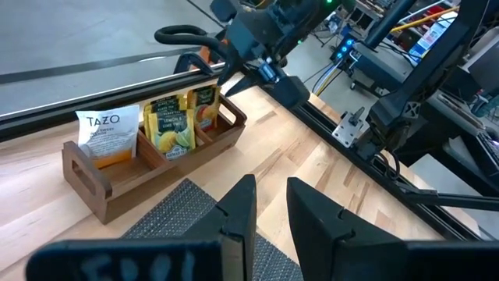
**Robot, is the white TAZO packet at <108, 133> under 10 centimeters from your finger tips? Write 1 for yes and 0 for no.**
0

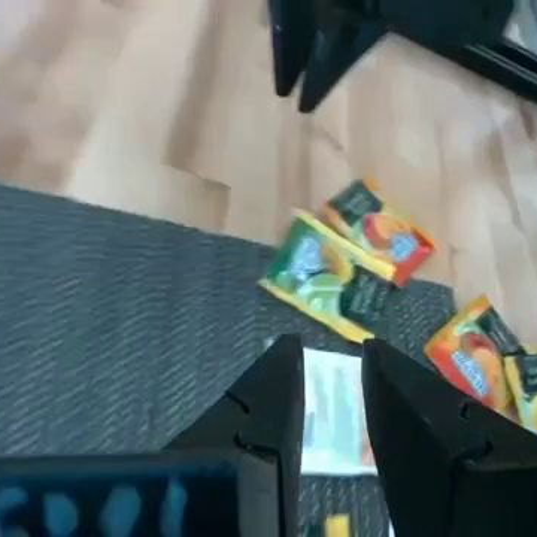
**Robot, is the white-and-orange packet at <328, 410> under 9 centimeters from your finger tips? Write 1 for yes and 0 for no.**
0

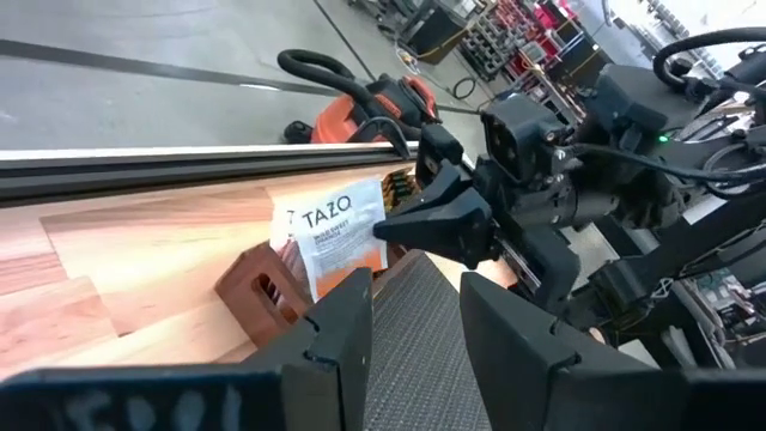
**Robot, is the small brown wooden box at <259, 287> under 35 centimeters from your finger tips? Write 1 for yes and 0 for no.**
1

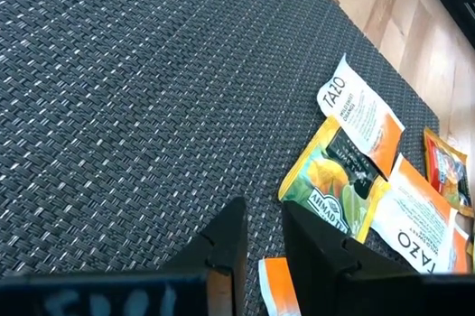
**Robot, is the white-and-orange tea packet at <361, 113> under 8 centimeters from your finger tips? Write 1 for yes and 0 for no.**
0

